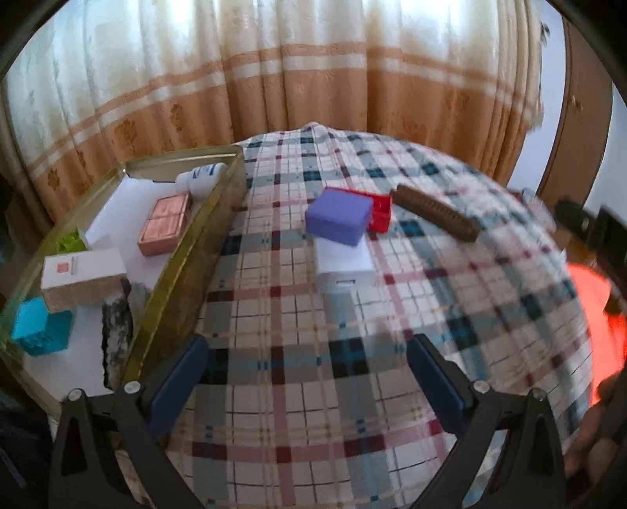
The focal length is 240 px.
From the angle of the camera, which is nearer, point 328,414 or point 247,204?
point 328,414

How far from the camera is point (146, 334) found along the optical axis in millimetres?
94

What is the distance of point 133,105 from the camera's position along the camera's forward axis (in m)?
0.411

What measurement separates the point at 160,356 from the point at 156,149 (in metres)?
0.698

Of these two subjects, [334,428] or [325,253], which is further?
[325,253]

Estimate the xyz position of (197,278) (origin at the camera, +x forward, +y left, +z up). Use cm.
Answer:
(15.2, 7.4, -0.7)

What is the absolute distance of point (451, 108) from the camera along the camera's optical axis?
1.686 ft

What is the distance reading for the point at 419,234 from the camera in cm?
19.9

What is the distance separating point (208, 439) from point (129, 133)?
0.727 m

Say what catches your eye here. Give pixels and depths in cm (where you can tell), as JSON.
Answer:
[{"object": "white bottle", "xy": [201, 177], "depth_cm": 21.3}, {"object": "red box", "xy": [379, 210], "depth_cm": 19.6}, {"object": "gold tin tray", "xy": [184, 270], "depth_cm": 13.3}, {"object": "brown ridged bar", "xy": [435, 216], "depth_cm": 20.1}, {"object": "blue box", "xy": [41, 331]}, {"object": "purple box", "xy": [339, 214], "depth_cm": 15.6}]

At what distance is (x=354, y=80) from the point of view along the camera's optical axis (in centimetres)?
39.0

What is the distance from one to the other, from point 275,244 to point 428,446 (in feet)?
0.600

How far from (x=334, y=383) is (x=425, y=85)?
2.338ft

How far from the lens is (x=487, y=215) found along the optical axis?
0.206 m

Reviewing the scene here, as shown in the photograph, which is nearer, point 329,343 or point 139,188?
point 329,343

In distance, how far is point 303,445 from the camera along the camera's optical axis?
0.099m

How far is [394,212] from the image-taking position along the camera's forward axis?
22.2 cm

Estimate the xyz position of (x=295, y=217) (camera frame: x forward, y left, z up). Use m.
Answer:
(0.222, 0.010, 0.048)
